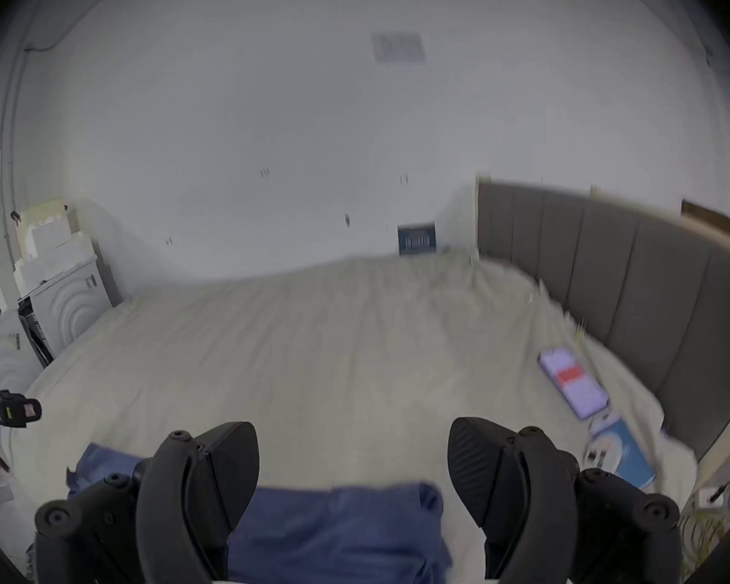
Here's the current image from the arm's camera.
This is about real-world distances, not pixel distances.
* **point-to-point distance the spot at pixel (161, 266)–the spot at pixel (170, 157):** 24.0 inches.
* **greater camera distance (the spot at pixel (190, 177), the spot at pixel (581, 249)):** The spot at pixel (190, 177).
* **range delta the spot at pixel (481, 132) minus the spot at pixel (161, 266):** -8.2 inches.
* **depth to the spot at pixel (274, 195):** 42.3 inches.
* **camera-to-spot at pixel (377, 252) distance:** 47.0 inches.
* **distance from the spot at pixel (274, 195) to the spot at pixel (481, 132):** 38.8 inches.
